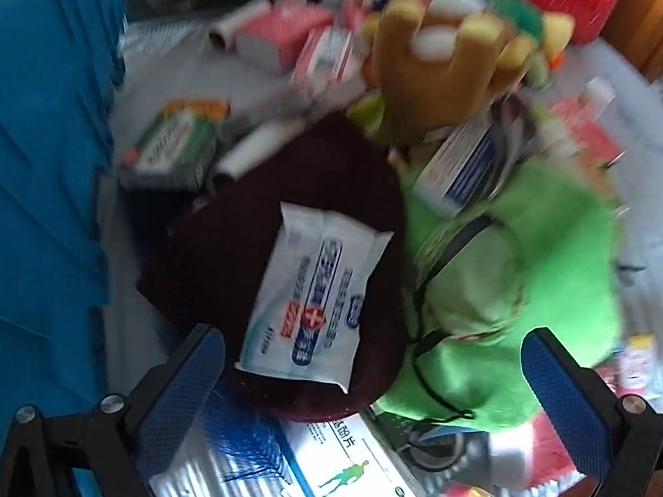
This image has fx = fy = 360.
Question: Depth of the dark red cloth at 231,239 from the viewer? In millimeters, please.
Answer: 210 millimeters

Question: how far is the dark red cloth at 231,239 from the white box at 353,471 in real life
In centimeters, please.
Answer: 16.9 centimeters

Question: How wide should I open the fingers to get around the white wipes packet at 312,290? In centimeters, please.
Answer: 6.4 centimeters

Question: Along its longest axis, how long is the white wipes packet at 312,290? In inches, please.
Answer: 4.4 inches

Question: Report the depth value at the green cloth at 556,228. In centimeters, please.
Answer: 21.0 centimeters

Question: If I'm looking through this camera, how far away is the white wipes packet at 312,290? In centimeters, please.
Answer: 21.1 centimeters

